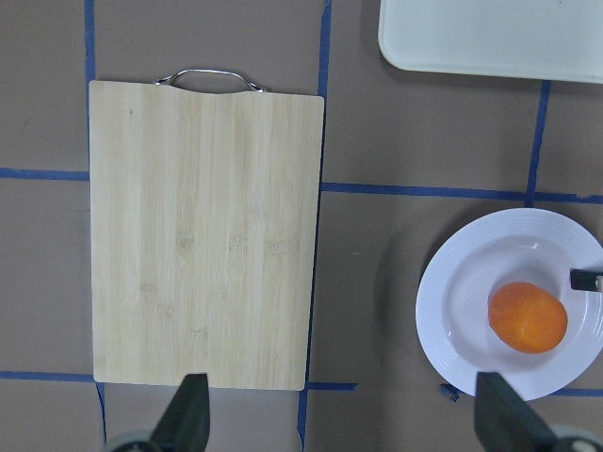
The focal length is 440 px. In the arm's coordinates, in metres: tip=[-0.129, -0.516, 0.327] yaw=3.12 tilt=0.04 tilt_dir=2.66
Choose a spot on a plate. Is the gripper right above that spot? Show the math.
Plate: pixel (530, 245)
Spot straight below the gripper: (305, 241)
Gap right in the image ≈ 0.248 m
Gap up in the image ≈ -0.010 m
Image right, in the arm's axes = (cos(yaw), sin(yaw)) = (cos(3.12), sin(3.12)) = (-1.000, 0.022)
Image up, in the arm's axes = (-sin(yaw), cos(yaw)) = (-0.022, -1.000)
Move = gap right * image right + gap up * image up = 0.248 * (-1.000, 0.022) + (-0.010) * (-0.022, -1.000) = (-0.248, 0.015) m
Goal = tip + move = (-0.129, -0.516) + (-0.248, 0.015) = (-0.377, -0.501) m
Distance to move = sqrt((-0.248)^2 + 0.015^2) = 0.248 m
Lined up (within 0.02 m)? 0.248 >= 0.02, so no
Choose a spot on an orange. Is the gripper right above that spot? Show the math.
Orange: pixel (526, 315)
Spot straight below the gripper: (305, 241)
Gap right in the image ≈ 0.221 m
Gap up in the image ≈ -0.073 m
Image right, in the arm's axes = (cos(yaw), sin(yaw)) = (cos(3.12), sin(3.12)) = (-1.000, 0.022)
Image up, in the arm's axes = (-sin(yaw), cos(yaw)) = (-0.022, -1.000)
Move = gap right * image right + gap up * image up = 0.221 * (-1.000, 0.022) + (-0.073) * (-0.022, -1.000) = (-0.219, 0.078) m
Goal = tip + move = (-0.129, -0.516) + (-0.219, 0.078) = (-0.348, -0.438) m
Distance to move = sqrt((-0.219)^2 + 0.078^2) = 0.232 m
Lined up (within 0.02 m)? 0.232 >= 0.02, so no
